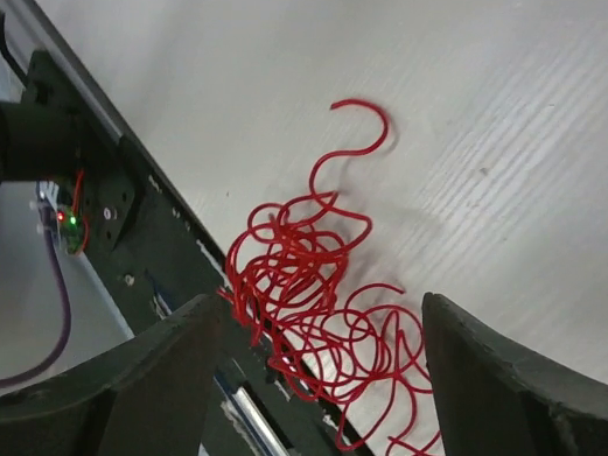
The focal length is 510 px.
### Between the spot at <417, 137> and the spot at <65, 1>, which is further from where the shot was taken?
the spot at <65, 1>

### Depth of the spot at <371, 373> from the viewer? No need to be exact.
26 centimetres

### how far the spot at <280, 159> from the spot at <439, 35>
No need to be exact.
11 centimetres

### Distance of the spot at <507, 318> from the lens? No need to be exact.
22 centimetres

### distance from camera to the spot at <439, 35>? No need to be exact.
23 centimetres

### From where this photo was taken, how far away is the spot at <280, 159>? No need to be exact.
29 centimetres

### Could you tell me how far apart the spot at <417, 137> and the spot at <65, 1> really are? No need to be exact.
36 centimetres

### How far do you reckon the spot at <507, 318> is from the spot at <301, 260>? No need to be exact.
11 centimetres

